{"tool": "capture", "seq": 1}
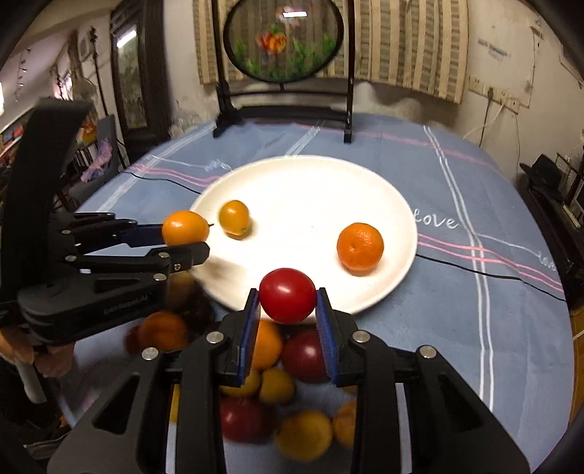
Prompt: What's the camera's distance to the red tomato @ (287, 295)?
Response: Approximately 10.7 centimetres

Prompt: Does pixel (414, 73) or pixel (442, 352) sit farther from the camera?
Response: Pixel (414, 73)

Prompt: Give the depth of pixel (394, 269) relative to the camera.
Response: Approximately 19.1 centimetres

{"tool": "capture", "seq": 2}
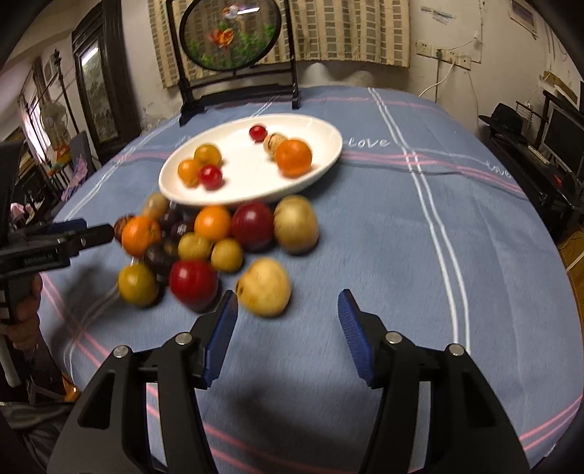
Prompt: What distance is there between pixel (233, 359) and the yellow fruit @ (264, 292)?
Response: Approximately 5.3 centimetres

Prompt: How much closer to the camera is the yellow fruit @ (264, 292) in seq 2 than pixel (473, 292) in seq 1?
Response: 3.9 centimetres

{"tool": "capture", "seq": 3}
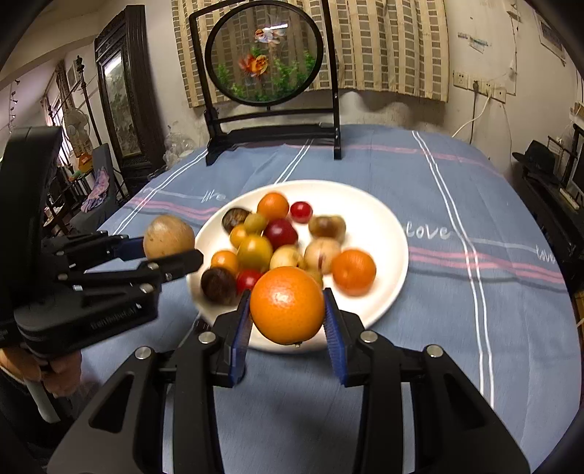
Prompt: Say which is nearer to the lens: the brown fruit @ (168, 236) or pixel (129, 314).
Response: Pixel (129, 314)

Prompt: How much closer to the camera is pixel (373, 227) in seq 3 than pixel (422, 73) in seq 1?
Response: 34.4 centimetres

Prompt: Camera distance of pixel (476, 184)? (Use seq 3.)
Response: Approximately 32.6 centimetres

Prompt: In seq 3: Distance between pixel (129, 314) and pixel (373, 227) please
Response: Approximately 27.2 centimetres

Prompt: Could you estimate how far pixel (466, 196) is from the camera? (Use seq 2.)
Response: Approximately 21.3 centimetres

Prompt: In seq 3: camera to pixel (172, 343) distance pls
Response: Approximately 20.4 centimetres

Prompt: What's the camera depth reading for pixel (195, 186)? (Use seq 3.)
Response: Approximately 46.5 centimetres

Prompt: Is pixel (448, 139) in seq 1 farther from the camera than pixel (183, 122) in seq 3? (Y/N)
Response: N

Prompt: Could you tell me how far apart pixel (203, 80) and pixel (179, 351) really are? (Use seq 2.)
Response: Approximately 150.0 centimetres

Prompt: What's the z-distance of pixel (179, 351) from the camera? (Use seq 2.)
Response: Approximately 6.6 centimetres

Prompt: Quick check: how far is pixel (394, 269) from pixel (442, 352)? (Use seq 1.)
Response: Approximately 9.5 centimetres

